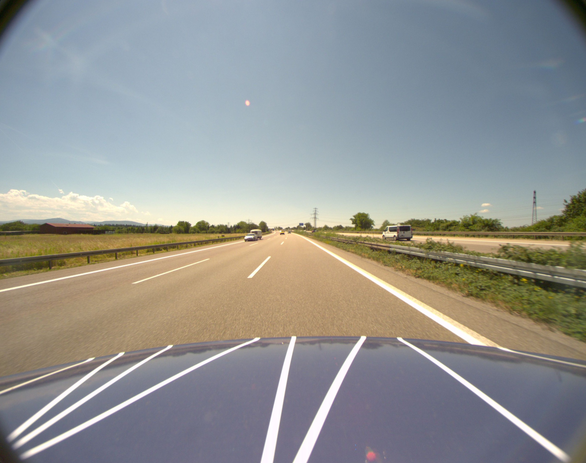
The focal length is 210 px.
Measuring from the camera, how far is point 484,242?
19.4 m

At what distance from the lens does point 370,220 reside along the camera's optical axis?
241ft

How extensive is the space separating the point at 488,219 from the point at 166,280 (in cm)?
3761

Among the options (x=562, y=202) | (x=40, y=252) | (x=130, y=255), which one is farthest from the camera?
(x=562, y=202)

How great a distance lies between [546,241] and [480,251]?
11.4m

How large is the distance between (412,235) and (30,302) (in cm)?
2568

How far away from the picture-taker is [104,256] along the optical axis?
16.3 m

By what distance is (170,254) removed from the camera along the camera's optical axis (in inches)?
693

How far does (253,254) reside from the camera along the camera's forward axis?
1516 cm

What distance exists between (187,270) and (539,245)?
979 inches

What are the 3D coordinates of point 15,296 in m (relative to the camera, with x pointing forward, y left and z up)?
(6.32, 8.56, -1.91)

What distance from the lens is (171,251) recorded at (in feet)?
66.6

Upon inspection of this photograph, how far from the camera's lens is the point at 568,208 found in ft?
63.9

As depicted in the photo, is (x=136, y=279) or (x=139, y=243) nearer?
(x=136, y=279)

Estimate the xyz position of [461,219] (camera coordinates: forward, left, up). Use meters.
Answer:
(32.10, -26.07, 2.28)

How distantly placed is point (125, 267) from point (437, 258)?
15022 mm

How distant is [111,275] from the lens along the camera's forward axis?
9.26 metres

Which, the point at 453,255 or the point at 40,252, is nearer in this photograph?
the point at 453,255

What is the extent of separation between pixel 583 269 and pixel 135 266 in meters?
15.9

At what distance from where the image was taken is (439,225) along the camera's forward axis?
122ft

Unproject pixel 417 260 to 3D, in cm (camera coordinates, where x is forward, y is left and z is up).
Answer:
(859, -513, -111)

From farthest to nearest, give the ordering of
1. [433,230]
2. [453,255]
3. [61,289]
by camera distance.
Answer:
[433,230], [61,289], [453,255]

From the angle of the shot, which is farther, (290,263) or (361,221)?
(361,221)
